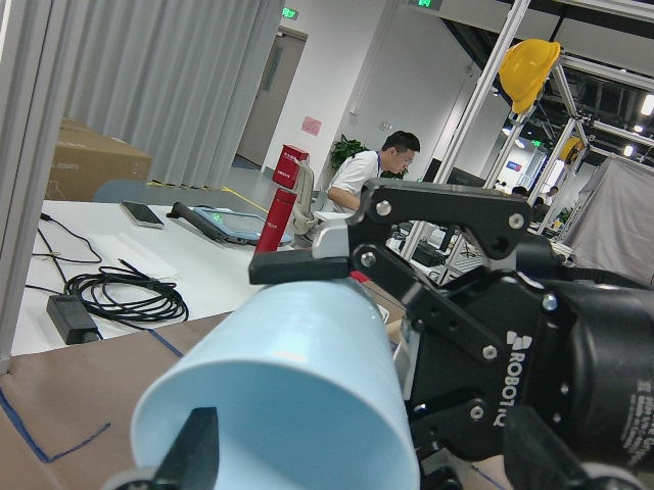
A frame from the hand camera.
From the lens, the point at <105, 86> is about 3567 mm away.
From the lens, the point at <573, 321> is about 172 mm away.
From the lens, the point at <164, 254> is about 1192 mm away.
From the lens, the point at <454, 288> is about 191 mm away.
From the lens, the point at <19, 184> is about 450 mm away.
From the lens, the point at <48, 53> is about 418 mm away.
